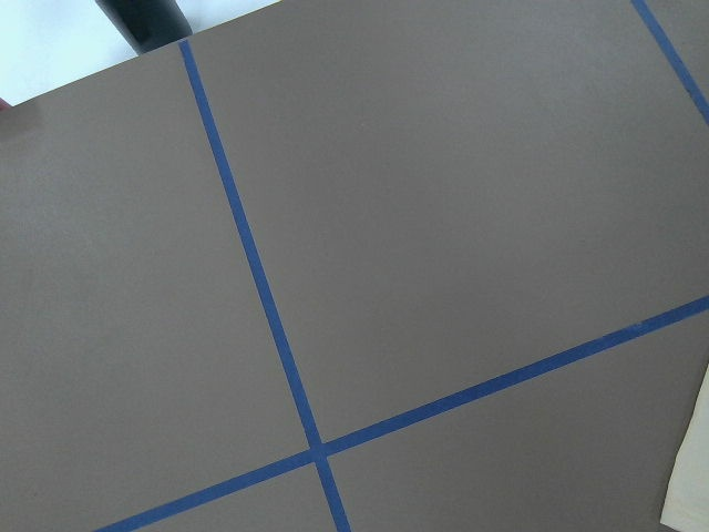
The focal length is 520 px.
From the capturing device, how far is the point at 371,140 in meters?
0.454

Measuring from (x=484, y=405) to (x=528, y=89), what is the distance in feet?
0.895

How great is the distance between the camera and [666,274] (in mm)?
405

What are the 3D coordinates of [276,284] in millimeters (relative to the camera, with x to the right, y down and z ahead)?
(-66, 13, 432)

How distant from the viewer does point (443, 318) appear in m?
0.413

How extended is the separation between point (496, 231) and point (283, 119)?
0.214 meters

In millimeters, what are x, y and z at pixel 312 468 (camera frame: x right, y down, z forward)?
(-32, 153, 396)

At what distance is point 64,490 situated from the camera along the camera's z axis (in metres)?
0.409

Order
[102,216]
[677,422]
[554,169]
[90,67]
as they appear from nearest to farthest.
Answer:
[677,422] < [554,169] < [102,216] < [90,67]

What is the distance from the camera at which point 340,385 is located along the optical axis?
40.8cm

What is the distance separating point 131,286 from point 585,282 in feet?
1.236

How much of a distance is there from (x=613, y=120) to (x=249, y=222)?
0.322 m

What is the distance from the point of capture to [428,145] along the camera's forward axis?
0.448 meters

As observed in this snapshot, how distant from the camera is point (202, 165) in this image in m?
0.463

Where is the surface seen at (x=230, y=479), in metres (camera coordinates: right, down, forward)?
(-0.096, 0.163, 0.399)

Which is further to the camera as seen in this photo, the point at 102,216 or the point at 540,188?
the point at 102,216

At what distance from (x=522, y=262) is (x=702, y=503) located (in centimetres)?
21.3

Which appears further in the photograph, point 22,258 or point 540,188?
point 22,258

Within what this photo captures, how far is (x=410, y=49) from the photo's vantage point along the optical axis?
18.51 inches

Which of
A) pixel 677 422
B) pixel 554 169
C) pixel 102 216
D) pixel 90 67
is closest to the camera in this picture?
pixel 677 422

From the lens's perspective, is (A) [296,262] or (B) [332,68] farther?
(B) [332,68]

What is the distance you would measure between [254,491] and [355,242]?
0.212 meters

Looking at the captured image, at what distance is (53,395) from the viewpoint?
1.402 feet
